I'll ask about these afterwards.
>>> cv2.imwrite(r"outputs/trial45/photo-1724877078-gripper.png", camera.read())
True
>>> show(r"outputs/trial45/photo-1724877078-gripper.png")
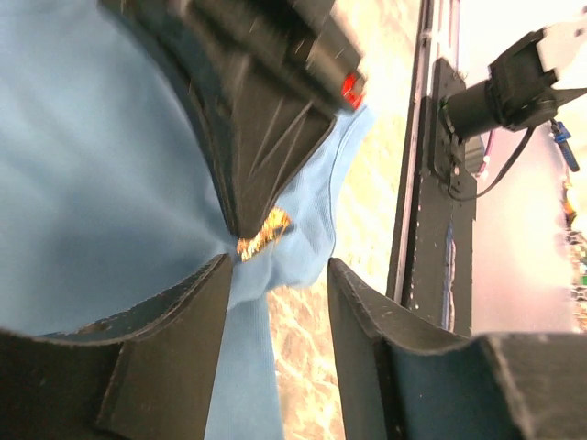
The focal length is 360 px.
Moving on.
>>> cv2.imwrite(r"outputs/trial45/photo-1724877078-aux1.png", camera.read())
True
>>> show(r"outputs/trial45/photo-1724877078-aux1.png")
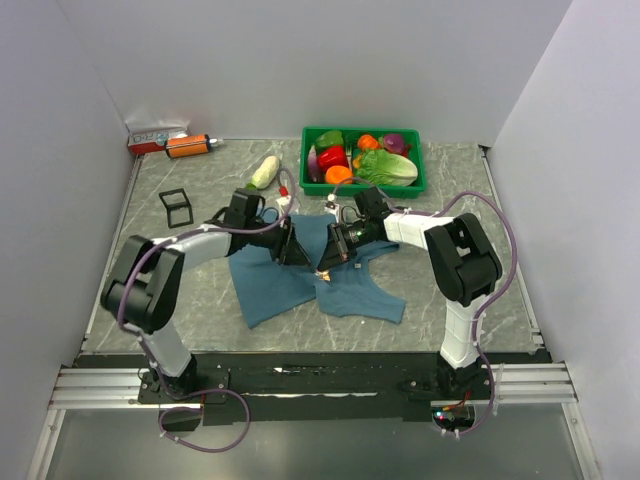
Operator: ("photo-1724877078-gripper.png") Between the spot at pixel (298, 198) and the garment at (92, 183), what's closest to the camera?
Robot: The garment at (92, 183)
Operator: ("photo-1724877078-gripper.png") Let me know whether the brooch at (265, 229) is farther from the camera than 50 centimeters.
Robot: No
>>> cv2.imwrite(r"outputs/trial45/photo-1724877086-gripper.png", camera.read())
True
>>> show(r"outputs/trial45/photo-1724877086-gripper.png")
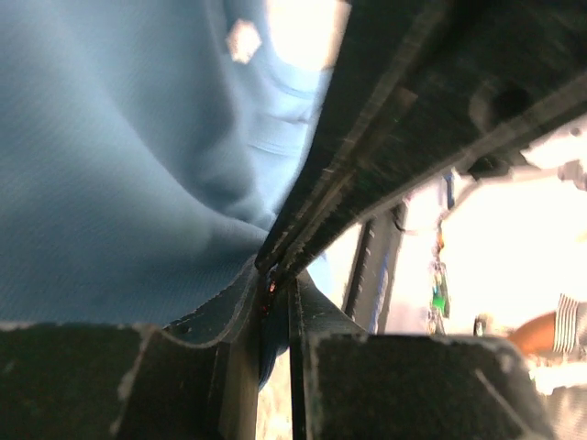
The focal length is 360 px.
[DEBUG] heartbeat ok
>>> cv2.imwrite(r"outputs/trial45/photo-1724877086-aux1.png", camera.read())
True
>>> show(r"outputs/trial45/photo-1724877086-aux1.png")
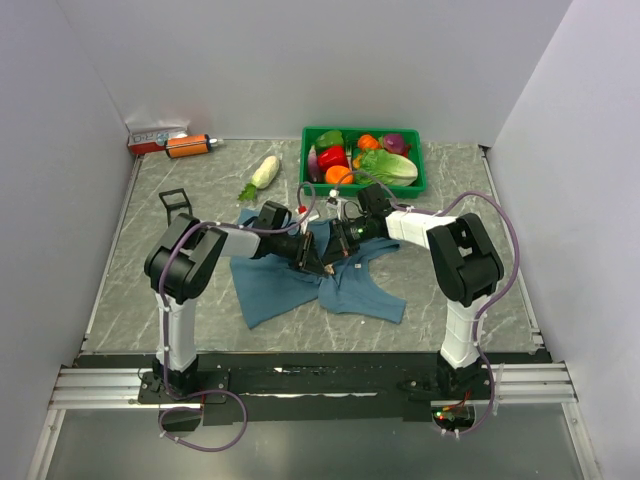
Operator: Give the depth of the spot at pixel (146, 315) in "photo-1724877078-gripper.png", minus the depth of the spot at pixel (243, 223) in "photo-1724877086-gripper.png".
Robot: -7.8 centimeters
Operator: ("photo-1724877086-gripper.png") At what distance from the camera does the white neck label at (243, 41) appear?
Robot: 17.0 centimeters
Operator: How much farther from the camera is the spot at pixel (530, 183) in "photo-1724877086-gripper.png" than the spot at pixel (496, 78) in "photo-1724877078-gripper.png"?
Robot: 68.8 centimeters
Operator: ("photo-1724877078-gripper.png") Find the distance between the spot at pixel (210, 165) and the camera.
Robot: 16.8 centimeters
